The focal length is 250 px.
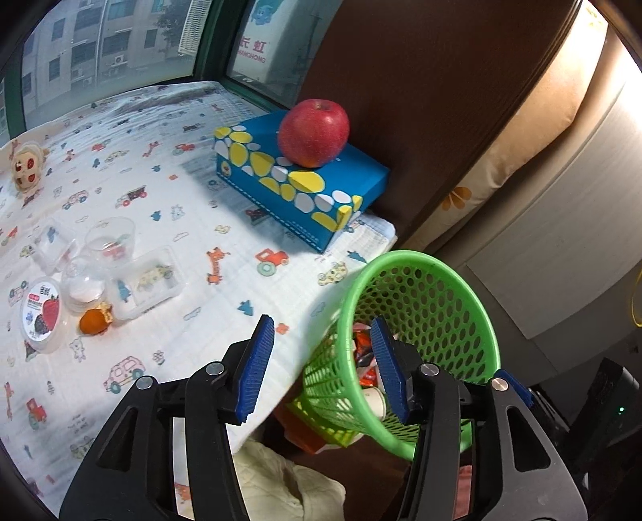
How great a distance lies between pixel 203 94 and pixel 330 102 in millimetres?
490

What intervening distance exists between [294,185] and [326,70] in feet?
0.77

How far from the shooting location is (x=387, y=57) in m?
0.26

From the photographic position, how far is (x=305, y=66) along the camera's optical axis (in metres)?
0.80

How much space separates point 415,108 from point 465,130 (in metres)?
0.08

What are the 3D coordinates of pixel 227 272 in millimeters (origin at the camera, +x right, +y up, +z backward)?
(-110, -16, -271)

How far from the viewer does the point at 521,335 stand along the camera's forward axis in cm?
56.6

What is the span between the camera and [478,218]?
69.8 cm

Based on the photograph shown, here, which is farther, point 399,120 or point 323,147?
point 399,120

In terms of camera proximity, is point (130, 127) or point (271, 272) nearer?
point (271, 272)

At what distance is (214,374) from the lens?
71 mm

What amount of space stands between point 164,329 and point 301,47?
103.1cm

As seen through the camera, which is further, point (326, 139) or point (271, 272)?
point (271, 272)

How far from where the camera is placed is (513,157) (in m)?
0.44

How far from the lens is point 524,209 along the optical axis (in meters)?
0.44

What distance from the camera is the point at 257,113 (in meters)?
0.52

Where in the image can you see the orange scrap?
(94,321)

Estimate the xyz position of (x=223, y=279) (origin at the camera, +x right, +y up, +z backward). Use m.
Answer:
(-0.113, -0.023, -0.265)
